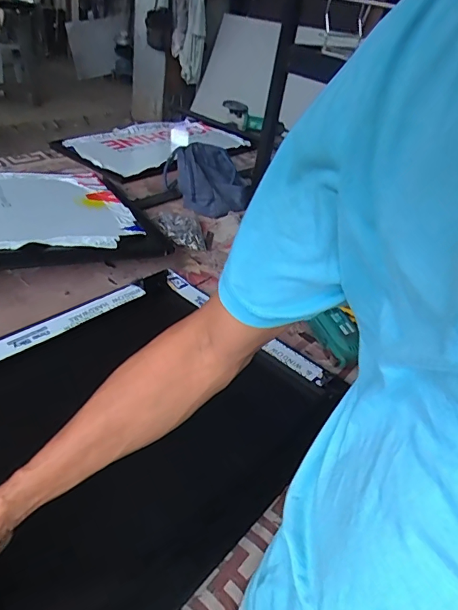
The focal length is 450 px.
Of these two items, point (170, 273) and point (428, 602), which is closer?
point (428, 602)

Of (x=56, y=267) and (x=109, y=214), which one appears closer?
(x=56, y=267)

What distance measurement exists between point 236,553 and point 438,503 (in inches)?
13.06

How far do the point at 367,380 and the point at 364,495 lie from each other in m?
0.084

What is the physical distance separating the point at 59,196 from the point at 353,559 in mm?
990

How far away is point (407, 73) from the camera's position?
21.9 cm

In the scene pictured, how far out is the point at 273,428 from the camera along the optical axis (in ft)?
2.035

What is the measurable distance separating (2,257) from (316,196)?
665 mm

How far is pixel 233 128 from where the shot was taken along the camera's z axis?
6.085 ft

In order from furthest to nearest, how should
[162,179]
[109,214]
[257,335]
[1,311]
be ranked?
[162,179] → [109,214] → [1,311] → [257,335]

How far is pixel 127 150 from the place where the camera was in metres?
1.438

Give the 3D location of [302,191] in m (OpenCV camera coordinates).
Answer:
(0.049, -0.076, 0.299)

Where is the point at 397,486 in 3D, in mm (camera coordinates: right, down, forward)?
(97, 105, 258)

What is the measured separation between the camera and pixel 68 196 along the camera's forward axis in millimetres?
1060

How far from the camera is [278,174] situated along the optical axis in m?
0.312

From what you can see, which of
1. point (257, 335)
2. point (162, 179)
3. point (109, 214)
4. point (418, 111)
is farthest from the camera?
point (162, 179)

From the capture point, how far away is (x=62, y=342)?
706mm

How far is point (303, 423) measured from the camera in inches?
24.88

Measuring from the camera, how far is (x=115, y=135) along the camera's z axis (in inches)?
59.50

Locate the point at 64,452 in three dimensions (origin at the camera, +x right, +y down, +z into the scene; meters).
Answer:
(-0.141, 0.127, 0.384)

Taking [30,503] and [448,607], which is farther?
[30,503]

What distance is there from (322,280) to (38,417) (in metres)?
0.485

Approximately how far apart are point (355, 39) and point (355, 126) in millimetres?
907
